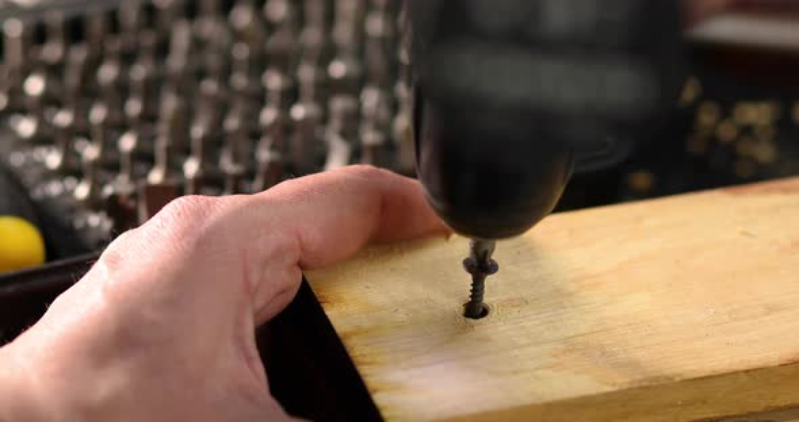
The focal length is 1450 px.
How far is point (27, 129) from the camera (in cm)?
69.1
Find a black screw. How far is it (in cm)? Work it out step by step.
Pixel: (478, 276)
Endpoints: (473, 318), (484, 241)
Apparent size = √((484 − 473)² + (318 − 241)²) = 78 px
True size ≈ 2.5 cm
Depth = focal length × true size / apparent size = 1450 × 2.5 / 78 = 46.5 cm
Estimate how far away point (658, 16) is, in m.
0.390
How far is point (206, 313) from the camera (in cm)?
43.6
